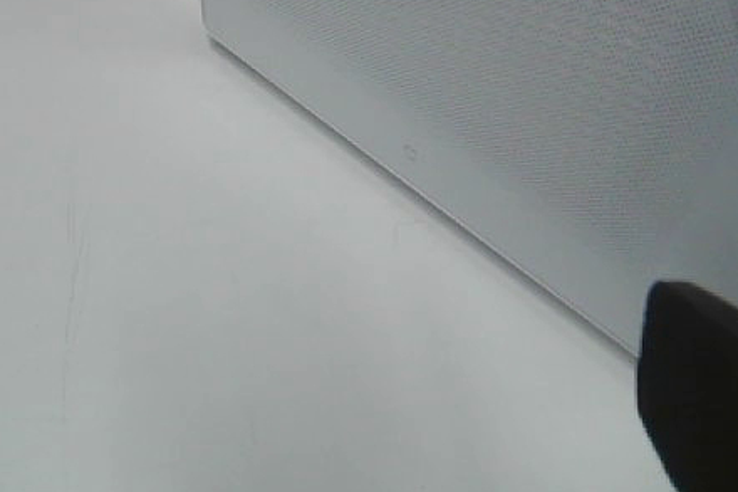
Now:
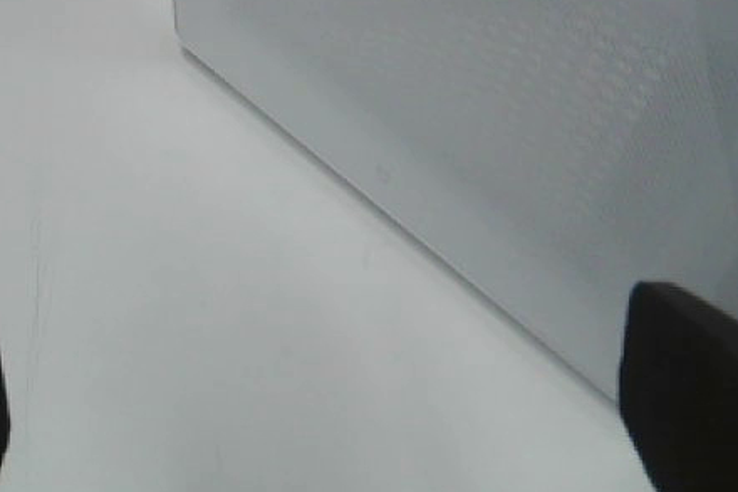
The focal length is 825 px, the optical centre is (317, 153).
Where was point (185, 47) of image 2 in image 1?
[213, 38]
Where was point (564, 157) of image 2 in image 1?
[590, 124]
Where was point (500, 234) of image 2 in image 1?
[529, 208]
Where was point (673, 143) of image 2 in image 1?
[699, 103]
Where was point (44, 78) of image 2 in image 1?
[78, 71]
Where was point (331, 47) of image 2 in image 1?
[357, 29]
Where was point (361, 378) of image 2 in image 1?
[393, 354]
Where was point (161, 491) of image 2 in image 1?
[198, 461]
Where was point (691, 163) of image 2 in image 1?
[718, 122]
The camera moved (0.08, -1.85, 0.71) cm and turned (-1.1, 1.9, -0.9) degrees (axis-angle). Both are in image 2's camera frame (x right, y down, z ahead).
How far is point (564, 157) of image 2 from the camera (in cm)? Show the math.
In image 1: (590, 124)
Lens distortion: small
Without the rotation = (590, 124) rotated by (1.1, -1.9, 0.9) degrees = (561, 113)
Disparity in y = 113 - 157 = -44 px
Pixels from centre = 113 - 153 = -40 px
Depth = (focal length × move down - pixels from centre × move ahead) / disparity = (825 × (-1.85) - (-40) × 0.71) / (-44) = (-1526.25 - (-28.4)) / (-44) = -1497.85 / (-44) = 34.0 cm
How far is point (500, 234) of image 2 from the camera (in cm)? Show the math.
In image 1: (529, 208)
Lens distortion: small
Without the rotation = (529, 208) rotated by (1.1, -1.9, 0.9) degrees = (499, 195)
Disparity in y = 195 - 234 = -39 px
Pixels from centre = 195 - 153 = 42 px
Depth = (focal length × move down - pixels from centre × move ahead) / disparity = (825 × (-1.85) - 42 × 0.71) / (-39) = (-1526.25 - 29.82) / (-39) = -1556.07 / (-39) = 39.9 cm
